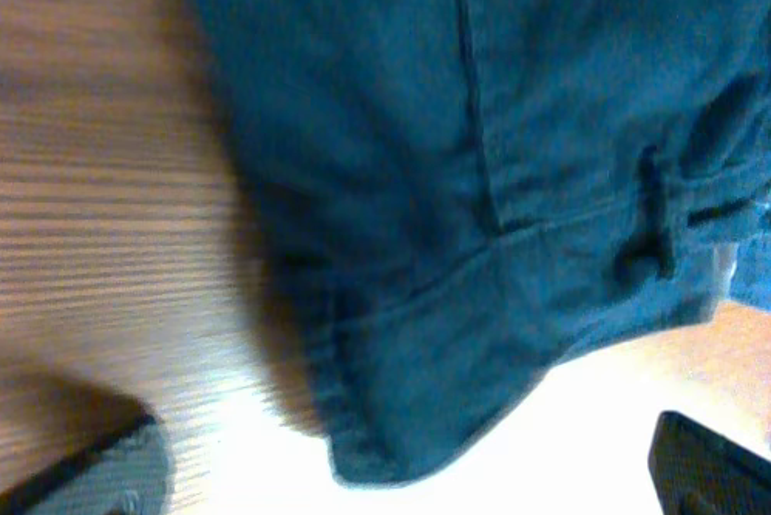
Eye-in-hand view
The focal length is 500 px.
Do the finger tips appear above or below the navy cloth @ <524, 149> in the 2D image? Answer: Below
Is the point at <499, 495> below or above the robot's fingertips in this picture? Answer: Below
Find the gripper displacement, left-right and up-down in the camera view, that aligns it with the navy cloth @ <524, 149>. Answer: 3.1 centimetres right and 4.1 centimetres up
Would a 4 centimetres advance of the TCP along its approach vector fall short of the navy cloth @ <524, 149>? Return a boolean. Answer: True
